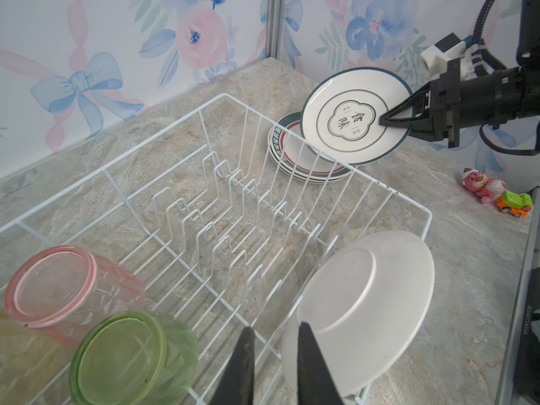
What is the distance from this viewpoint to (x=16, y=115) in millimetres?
369

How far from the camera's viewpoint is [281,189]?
0.41m

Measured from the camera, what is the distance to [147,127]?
1.533 ft

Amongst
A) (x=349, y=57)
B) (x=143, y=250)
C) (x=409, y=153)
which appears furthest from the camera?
(x=349, y=57)

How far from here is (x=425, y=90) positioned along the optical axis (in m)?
0.33

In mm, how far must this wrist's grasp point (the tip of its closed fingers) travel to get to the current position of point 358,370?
96

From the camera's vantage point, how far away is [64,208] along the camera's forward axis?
354 mm

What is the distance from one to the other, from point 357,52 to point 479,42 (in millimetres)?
294

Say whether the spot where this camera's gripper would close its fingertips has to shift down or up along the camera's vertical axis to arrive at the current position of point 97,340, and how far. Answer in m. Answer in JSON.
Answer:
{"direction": "down", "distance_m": 0.045}

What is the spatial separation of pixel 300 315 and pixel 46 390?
0.28m

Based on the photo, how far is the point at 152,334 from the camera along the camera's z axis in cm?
17.6

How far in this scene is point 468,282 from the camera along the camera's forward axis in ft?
1.12

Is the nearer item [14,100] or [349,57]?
[14,100]

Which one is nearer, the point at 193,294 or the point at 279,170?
the point at 193,294

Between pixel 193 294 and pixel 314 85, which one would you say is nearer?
pixel 193 294

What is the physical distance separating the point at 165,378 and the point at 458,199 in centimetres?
52.8

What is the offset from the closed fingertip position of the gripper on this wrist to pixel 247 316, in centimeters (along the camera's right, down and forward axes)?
(-2.8, 8.5, 19.8)

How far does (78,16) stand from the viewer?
1.205 ft

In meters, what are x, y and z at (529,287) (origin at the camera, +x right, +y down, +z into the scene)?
(0.401, 0.122, 0.345)

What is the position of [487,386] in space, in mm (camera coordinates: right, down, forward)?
(266, 210, 271)

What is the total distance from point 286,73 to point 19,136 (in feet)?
1.89

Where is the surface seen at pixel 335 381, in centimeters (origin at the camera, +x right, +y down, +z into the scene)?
(4.6, 11.6, 15.5)

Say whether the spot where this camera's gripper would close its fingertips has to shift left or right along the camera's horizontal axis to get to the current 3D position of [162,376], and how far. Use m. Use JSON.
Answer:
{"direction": "left", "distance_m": 0.081}

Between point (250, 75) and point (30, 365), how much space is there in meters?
0.64

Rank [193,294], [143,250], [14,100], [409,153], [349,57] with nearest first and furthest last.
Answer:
[193,294] → [143,250] → [14,100] → [409,153] → [349,57]

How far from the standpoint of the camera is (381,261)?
20.4 cm

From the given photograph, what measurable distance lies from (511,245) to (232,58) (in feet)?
2.37
